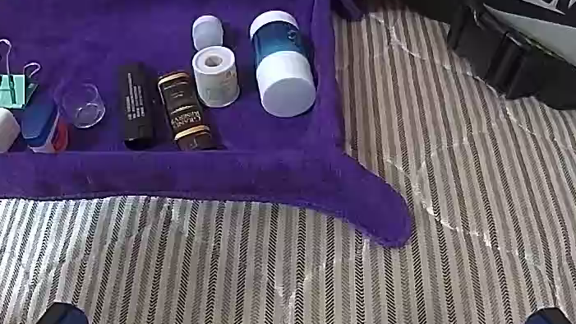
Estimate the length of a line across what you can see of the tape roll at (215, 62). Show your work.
Physical span: about 4.1 cm
Edge pixels: (211, 47), (221, 107)
Span in the image = sqrt((221 - 211)^2 + (107 - 47)^2) = 61 px
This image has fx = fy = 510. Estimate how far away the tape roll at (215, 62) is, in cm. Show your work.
Distance = focal length * physical span / span in the image = 510 * 4.1 / 61 = 34.3 cm
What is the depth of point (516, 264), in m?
0.27
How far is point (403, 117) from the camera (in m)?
0.34
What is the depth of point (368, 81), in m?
0.36
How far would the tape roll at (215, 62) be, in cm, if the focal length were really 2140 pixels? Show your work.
Distance = focal length * physical span / span in the image = 2140 * 4.1 / 61 = 143.8 cm
